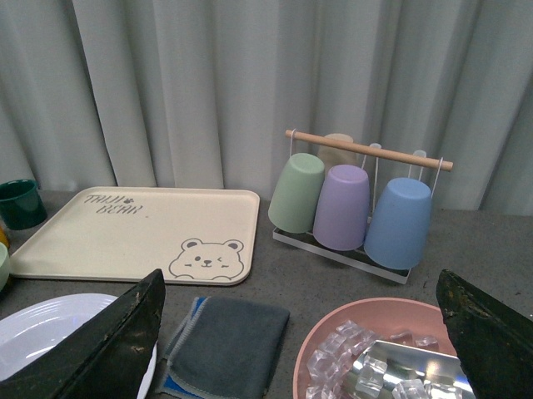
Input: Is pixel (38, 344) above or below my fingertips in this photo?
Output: below
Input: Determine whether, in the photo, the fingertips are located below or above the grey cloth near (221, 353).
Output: above
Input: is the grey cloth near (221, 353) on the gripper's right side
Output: no
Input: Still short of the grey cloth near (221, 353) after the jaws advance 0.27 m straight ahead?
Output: no
